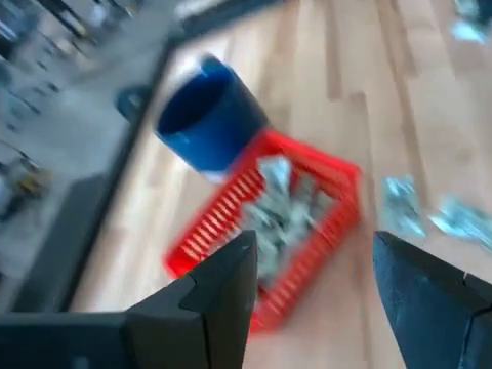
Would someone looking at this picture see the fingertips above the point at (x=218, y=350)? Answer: Yes.
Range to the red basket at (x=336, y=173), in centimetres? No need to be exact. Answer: I'd say 26 cm.
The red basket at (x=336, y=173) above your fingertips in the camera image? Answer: Yes.
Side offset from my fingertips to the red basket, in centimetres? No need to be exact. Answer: Estimate: 3 cm to the right.
